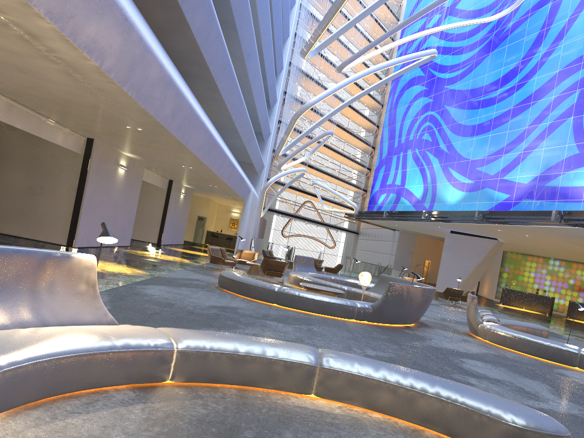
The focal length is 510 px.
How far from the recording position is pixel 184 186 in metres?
29.5

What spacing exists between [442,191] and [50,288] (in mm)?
30132

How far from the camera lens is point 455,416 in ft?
14.1

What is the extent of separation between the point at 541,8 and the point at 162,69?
24.4 m

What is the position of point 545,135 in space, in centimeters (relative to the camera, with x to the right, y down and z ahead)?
(1217, -400, 2468)

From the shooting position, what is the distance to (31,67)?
8422 millimetres

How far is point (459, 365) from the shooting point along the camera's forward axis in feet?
26.4

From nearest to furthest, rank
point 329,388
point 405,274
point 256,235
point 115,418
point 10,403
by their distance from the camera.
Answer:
point 10,403 < point 115,418 < point 329,388 < point 405,274 < point 256,235

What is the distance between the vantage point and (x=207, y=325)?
7.44 metres

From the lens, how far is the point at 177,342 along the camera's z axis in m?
4.46

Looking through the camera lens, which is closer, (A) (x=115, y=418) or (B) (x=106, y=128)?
(A) (x=115, y=418)

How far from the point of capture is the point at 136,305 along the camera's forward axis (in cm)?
798

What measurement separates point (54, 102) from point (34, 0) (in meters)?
6.00

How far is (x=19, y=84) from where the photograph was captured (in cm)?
1000

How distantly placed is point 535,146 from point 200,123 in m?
18.3

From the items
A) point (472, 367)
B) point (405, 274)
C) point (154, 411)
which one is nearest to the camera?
point (154, 411)

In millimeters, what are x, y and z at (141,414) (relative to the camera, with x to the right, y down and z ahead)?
(-1093, 1423, 3662)

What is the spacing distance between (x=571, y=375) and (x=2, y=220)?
15.8 meters

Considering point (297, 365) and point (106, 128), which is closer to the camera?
point (297, 365)

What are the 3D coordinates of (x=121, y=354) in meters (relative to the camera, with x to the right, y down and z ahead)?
(-1.36, 1.07, 4.01)

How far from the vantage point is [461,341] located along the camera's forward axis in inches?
435

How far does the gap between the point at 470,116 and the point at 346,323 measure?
943 inches

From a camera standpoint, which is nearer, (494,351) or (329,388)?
(329,388)
